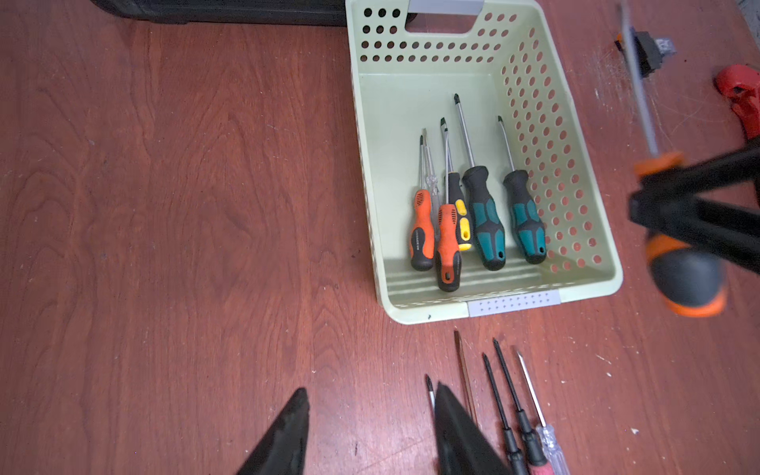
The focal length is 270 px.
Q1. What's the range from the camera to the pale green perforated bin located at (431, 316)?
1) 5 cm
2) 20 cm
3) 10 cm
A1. 2

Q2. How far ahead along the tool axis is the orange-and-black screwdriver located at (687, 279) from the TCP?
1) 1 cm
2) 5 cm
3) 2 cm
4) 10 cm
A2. 2

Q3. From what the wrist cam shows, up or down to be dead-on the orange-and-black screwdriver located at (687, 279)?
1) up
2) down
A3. 1

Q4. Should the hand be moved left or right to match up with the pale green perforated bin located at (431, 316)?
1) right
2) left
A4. 1

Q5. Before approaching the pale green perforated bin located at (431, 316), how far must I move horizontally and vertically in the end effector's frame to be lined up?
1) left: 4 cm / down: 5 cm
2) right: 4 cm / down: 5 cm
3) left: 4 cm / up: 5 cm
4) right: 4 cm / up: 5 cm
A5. 2

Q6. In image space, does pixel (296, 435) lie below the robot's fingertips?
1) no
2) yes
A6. 2

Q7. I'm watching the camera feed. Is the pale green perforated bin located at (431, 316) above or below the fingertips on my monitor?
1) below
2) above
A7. 2

